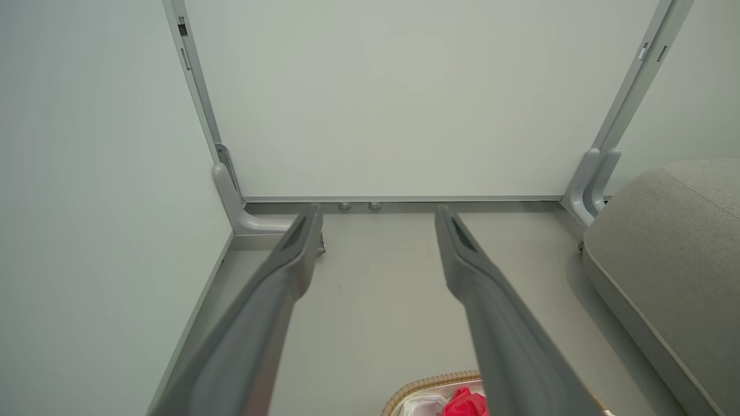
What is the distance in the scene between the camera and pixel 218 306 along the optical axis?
652mm

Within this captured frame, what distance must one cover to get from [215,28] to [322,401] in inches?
30.45

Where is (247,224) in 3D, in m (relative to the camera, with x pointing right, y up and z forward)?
(-0.318, -0.043, 0.728)

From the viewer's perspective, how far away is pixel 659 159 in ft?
2.658

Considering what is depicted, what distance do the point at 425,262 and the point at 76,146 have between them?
705 millimetres

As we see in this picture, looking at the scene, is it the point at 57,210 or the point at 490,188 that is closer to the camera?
the point at 57,210

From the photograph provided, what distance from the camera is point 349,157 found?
78.4 cm

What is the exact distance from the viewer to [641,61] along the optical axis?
2.137ft

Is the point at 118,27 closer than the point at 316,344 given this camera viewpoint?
Yes

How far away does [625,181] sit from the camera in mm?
857

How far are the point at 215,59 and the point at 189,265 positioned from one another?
1.480ft

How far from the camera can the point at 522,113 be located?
28.40 inches

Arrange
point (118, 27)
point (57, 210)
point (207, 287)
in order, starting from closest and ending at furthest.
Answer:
point (57, 210), point (118, 27), point (207, 287)

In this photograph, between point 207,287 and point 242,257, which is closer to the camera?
point 207,287

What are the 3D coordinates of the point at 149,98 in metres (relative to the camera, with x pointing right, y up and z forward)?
(-0.339, 0.169, 0.427)

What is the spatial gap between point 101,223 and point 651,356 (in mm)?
907

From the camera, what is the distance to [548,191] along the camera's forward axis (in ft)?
2.861

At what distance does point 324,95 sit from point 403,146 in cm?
24.1

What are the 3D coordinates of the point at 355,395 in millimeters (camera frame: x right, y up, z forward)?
(-27, -347, 501)

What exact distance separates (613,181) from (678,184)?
1.467 ft

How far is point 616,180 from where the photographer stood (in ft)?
2.803

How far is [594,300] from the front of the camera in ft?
2.166

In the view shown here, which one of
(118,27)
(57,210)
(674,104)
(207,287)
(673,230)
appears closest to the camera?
(57,210)
